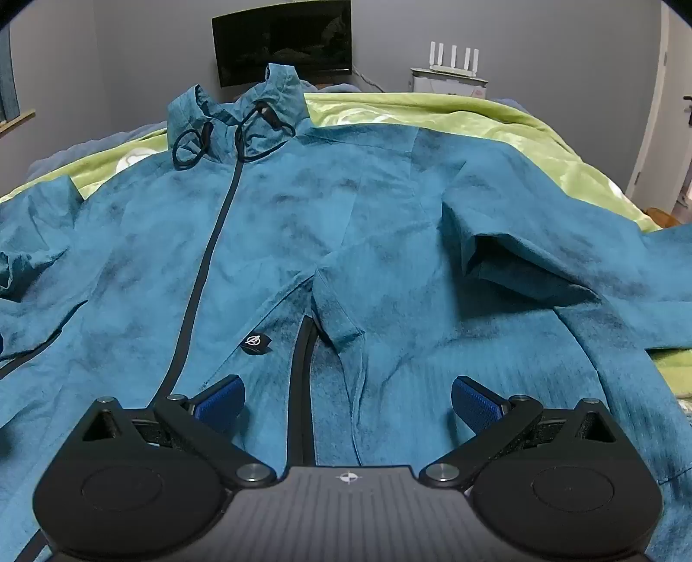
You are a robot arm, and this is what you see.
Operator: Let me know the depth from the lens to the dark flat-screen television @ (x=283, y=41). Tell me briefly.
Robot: 1413 millimeters, roughly.
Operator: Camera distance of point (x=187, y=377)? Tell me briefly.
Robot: Maybe 235 millimeters.
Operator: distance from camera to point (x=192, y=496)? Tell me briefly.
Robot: Roughly 46 millimeters.
